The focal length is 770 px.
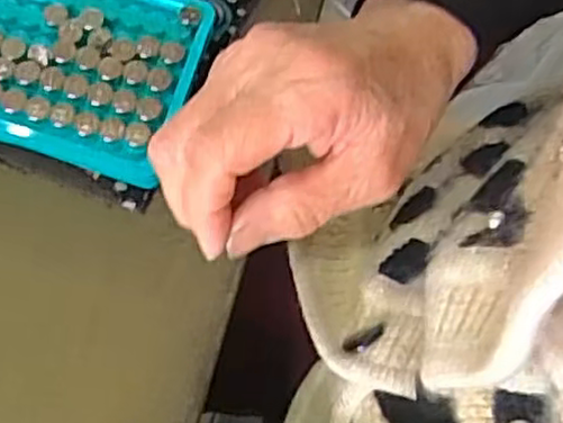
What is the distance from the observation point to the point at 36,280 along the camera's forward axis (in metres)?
0.333

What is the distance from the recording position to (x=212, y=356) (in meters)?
0.332

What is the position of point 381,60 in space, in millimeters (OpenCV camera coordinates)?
(33, -51, 273)

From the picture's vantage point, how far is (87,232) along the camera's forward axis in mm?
345

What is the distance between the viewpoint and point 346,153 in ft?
0.898

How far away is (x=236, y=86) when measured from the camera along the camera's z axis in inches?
10.28

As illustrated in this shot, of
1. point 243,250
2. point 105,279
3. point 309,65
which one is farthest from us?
point 105,279

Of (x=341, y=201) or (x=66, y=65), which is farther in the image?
(x=66, y=65)

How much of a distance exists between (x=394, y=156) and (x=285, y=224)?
0.143 ft

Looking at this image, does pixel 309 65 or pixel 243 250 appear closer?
pixel 309 65

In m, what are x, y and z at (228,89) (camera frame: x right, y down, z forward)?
(-0.018, -0.041, 0.262)

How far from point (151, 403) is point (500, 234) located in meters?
0.154

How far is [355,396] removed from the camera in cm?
34.6

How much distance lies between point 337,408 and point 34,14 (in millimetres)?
231

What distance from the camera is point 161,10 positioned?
37.0cm

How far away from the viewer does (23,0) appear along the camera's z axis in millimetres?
360

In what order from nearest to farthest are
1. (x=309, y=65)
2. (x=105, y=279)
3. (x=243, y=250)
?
(x=309, y=65)
(x=243, y=250)
(x=105, y=279)

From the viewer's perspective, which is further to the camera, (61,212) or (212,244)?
(61,212)

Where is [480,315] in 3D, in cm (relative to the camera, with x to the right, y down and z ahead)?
(6.4, 3.4, 26.3)

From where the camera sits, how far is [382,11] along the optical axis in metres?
0.307

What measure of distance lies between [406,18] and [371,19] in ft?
0.044

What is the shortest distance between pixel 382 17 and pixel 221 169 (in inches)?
3.76

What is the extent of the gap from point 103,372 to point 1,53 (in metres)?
0.151
